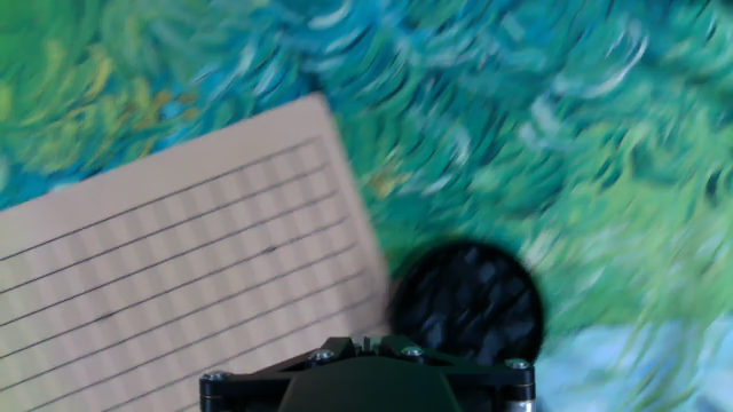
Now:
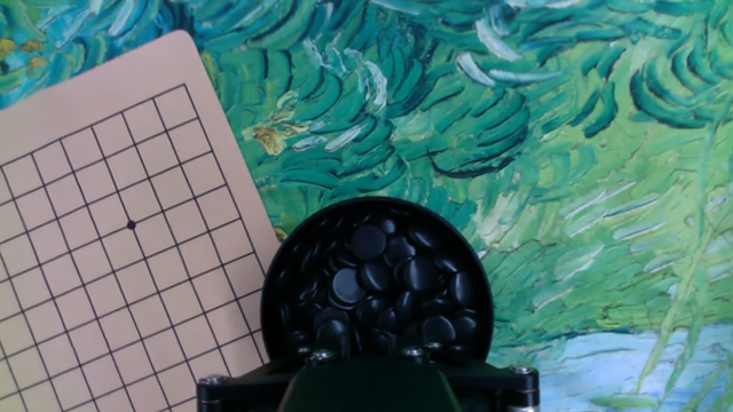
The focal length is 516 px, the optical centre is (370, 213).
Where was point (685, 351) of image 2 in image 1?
[650, 337]
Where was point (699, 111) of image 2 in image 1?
[672, 175]
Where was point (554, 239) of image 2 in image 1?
[575, 263]
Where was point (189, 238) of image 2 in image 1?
[316, 261]
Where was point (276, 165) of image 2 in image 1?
[385, 204]
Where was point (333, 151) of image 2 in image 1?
[427, 195]
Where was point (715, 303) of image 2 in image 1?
[670, 306]
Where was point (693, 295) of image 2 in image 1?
[657, 301]
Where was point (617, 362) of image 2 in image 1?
[610, 343]
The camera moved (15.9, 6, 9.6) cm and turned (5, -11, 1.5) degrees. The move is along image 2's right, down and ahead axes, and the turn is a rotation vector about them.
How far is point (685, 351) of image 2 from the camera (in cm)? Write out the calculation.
Match in image 1: (650, 337)
Lens distortion: small
With the camera's turn undone = (650, 337) rotated by (-5, 11, -1.5) degrees = (810, 397)
Disparity in x = 810 − 685 = 125 px
Pixels from centre = 810 − 370 = 440 px
Depth = (focal length × move right − pixels from centre × move ahead) ÷ disparity = (516 × 15.9 − 440 × 9.6) ÷ 125 = (8204.4 − 4224) ÷ 125 = 3980.4 ÷ 125 = 31.8 cm
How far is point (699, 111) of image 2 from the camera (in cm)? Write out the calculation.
Match in image 1: (672, 175)
Lens distortion: small
With the camera's turn undone = (672, 175) rotated by (-5, 11, -1.5) degrees = (822, 207)
Disparity in x = 822 − 699 = 123 px
Pixels from centre = 822 − 370 = 452 px
Depth = (focal length × move right − pixels from centre × move ahead) ÷ disparity = (516 × 15.9 − 452 × 9.6) ÷ 123 = (8204.4 − 4339.2) ÷ 123 = 3865.2 ÷ 123 = 31.4 cm
